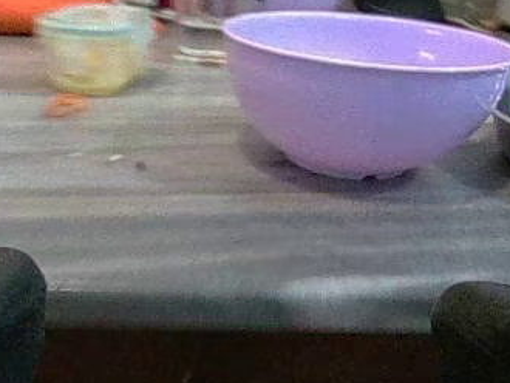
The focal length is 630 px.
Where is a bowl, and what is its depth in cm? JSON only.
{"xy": [370, 91], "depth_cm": 25.6}
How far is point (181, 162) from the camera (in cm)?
32.3
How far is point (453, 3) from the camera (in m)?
0.783
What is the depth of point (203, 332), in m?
0.226
